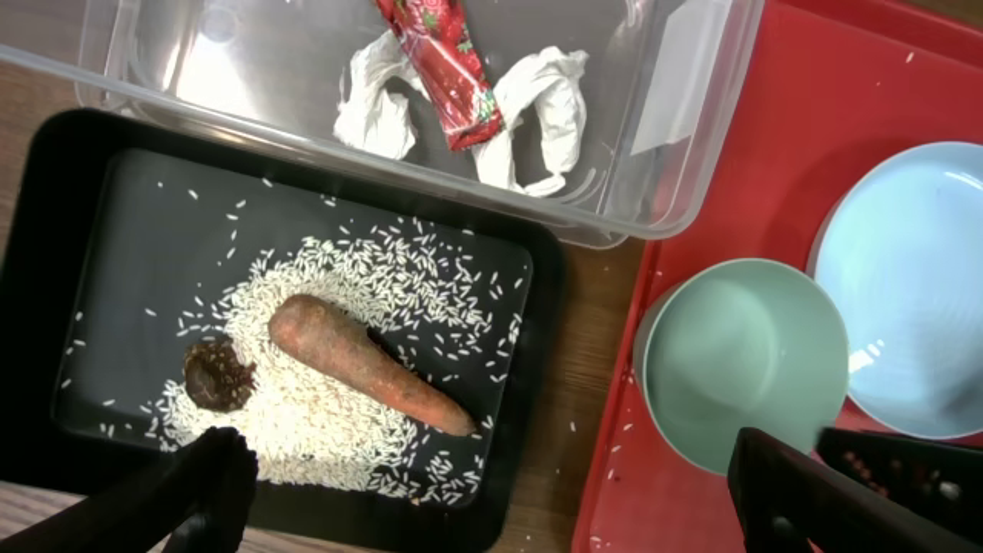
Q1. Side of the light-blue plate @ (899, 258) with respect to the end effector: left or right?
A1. right

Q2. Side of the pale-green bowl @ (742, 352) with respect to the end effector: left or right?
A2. right

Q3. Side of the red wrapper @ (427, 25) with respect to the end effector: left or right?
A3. left

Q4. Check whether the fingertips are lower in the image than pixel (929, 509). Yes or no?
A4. no

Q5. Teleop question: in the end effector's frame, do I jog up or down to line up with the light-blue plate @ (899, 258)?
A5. down

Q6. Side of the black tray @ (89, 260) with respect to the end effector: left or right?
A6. left

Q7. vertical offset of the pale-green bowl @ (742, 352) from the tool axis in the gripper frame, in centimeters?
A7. down by 10.8 cm

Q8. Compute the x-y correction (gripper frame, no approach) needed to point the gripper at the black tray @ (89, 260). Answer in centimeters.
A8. left by 22.3 cm, then down by 4.0 cm

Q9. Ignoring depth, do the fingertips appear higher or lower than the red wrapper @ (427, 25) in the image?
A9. lower

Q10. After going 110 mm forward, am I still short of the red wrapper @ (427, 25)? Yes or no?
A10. yes

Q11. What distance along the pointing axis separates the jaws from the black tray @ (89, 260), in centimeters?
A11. around 17.9 cm

